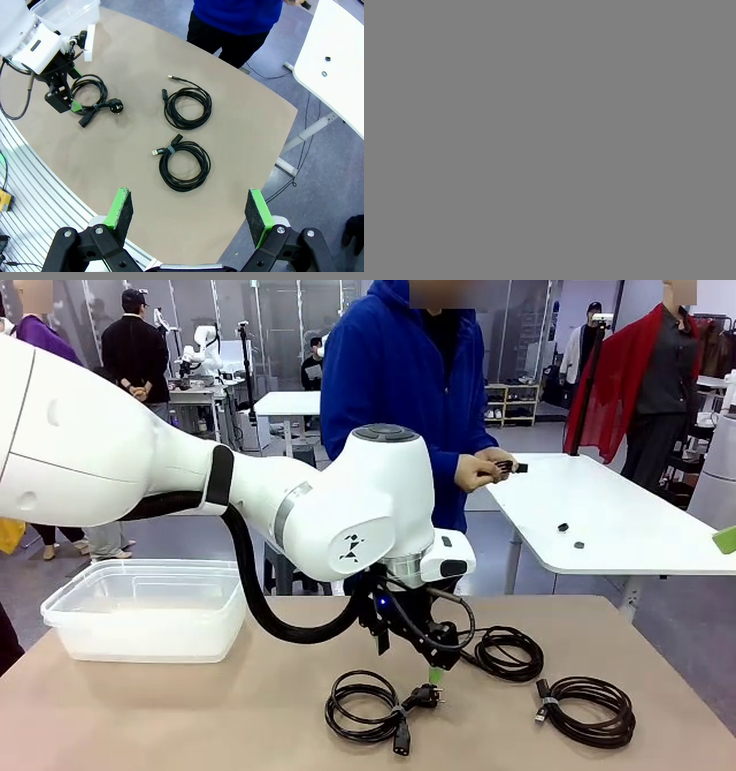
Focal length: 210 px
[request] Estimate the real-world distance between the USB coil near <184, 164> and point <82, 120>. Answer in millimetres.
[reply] ~309 millimeters
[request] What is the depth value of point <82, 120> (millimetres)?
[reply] ~525 millimeters
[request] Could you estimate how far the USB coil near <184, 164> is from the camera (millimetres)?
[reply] ~522 millimeters
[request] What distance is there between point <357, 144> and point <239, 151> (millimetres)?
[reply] ~1970 millimeters
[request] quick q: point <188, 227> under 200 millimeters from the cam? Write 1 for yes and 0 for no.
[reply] 0
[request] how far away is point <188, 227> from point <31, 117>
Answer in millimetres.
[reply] ~583 millimeters
